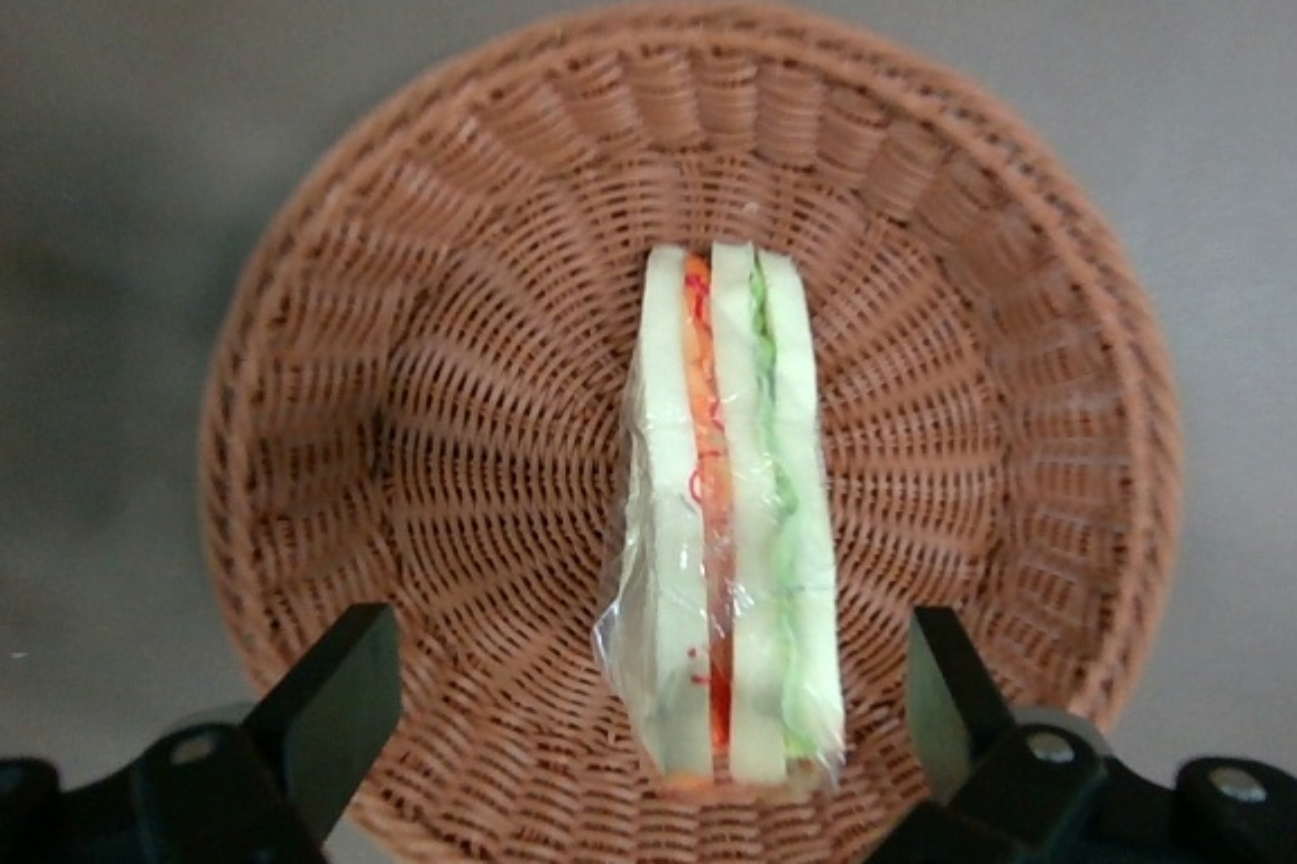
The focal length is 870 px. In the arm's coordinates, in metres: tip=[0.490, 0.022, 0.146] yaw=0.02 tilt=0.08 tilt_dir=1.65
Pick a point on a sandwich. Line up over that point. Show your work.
Sandwich: at (723, 508)
Where the gripper would land: (675, 535)
Offset right in the image ≈ 0.012 m
Offset up in the image ≈ 0.004 m
Image right, in the arm's axes = (cos(yaw), sin(yaw)) = (cos(0.02), sin(0.02)) = (1.000, 0.020)
Image up, in the arm's axes = (-sin(yaw), cos(yaw)) = (-0.020, 1.000)
Move = offset right * image right + offset up * image up = 0.012 * (1.000, 0.020) + 0.004 * (-0.020, 1.000) = (0.012, 0.004) m
Target = tip + move = (0.490, 0.022) + (0.012, 0.004) = (0.502, 0.026) m
Length of the move = sqrt(0.012^2 + 0.004^2) = 0.013 m
Lined up to begin with (within 0.02 m)? 0.013 < 0.02, so yes
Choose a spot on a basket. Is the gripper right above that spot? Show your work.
Basket: at (427, 351)
Where the gripper would land: (675, 535)
Offset right in the image ≈ -0.088 m
Offset up in the image ≈ 0.039 m
Image right, in the arm's axes = (cos(yaw), sin(yaw)) = (cos(0.02), sin(0.02)) = (1.000, 0.020)
Image up, in the arm's axes = (-sin(yaw), cos(yaw)) = (-0.020, 1.000)
Move = offset right * image right + offset up * image up = -0.088 * (1.000, 0.020) + 0.039 * (-0.020, 1.000) = (-0.089, 0.037) m
Target = tip + move = (0.490, 0.022) + (-0.089, 0.037) = (0.401, 0.059) m
Length of the move = sqrt((-0.089)^2 + 0.037^2) = 0.096 m
Lined up (within 0.02 m)? 0.096 >= 0.02, so no
